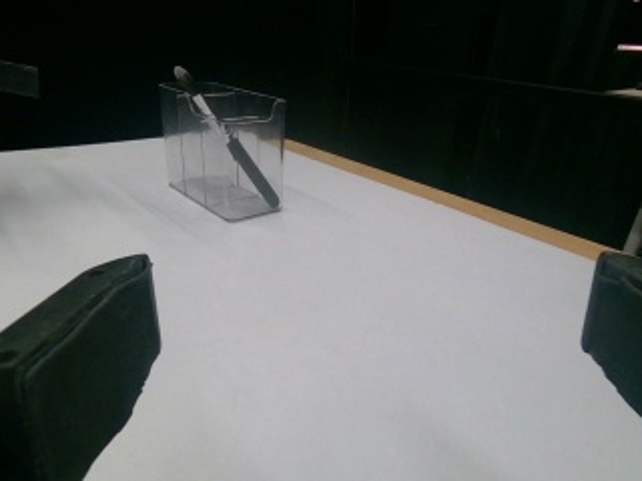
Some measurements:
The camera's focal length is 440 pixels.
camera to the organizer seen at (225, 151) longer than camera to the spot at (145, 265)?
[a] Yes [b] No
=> a
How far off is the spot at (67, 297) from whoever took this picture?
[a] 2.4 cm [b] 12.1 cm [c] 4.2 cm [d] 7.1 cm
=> d
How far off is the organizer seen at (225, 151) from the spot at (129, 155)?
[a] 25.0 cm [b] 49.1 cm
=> a
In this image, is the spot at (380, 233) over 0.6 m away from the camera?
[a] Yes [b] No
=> b
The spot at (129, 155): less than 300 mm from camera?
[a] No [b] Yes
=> a
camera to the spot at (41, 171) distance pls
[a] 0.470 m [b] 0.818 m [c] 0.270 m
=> a
